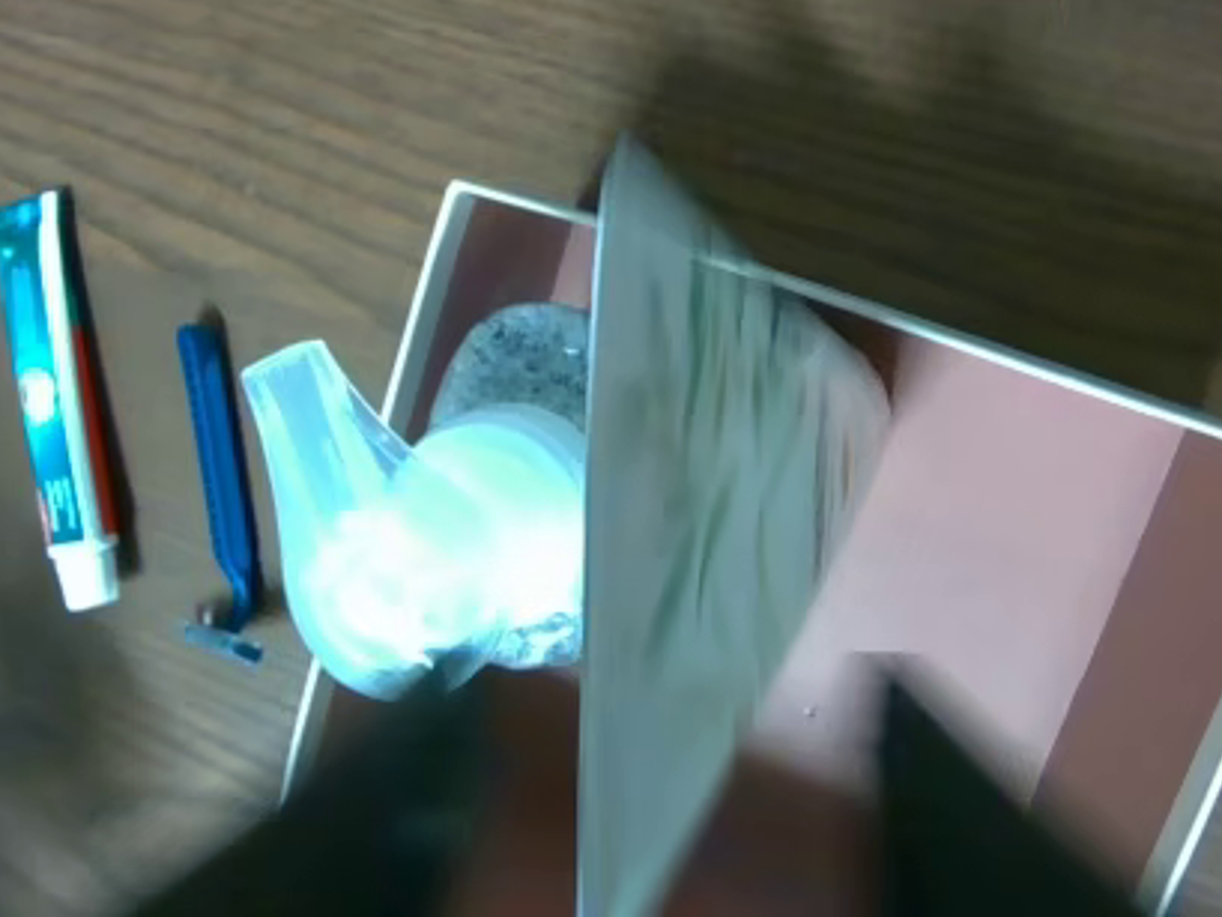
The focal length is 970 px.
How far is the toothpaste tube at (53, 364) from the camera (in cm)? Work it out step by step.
Physical span ~ 14.7 cm
Edges: (28, 197), (90, 608)
Apparent span = sqrt((90 - 28)**2 + (608 - 197)**2) = 416 px
Distance = focal length * physical span / apparent span = 970 * 14.7 / 416 = 34.3 cm
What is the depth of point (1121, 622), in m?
0.27
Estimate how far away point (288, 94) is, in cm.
32.0
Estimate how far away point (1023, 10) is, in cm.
26.9
